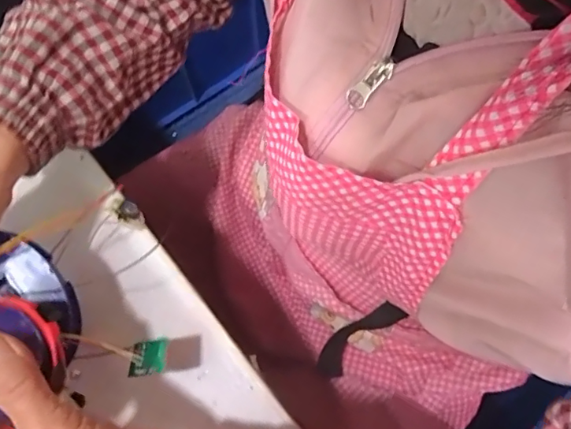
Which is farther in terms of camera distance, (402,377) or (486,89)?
(402,377)

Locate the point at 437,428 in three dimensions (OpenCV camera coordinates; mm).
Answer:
(144, 202, 480)

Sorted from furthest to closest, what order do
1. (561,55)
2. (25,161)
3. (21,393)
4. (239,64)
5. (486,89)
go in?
(239,64) → (25,161) → (21,393) → (486,89) → (561,55)

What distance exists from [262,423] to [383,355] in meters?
0.17

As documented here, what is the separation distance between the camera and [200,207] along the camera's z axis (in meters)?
0.55

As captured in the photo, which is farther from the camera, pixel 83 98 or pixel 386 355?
pixel 386 355

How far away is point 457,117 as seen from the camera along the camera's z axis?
208 mm

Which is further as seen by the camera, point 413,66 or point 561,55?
point 413,66

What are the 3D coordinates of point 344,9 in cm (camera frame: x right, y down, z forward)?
(2.7, -9.3, 22.9)

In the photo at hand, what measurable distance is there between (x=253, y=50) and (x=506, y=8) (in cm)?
68.6

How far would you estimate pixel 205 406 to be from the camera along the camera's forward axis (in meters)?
0.32

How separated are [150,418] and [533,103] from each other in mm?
280

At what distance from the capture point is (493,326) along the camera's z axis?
27.3 cm

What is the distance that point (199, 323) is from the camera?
342mm

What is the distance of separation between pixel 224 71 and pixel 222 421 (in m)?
0.62

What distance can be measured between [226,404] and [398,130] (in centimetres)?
20.9

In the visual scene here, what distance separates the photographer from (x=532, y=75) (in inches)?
6.69

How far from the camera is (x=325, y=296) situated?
1.451ft

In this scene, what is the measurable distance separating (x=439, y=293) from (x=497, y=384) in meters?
0.22

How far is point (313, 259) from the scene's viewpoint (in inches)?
16.59

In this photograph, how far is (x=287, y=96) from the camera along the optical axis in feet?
0.82

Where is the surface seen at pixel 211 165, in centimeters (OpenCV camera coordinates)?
(-8.2, -5.4, 55.0)

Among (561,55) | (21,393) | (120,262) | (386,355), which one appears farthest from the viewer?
(386,355)
